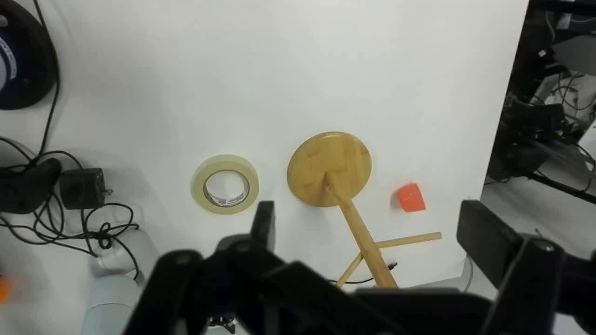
**Quick check: width of the tape, in mm?**
roughly 119 mm

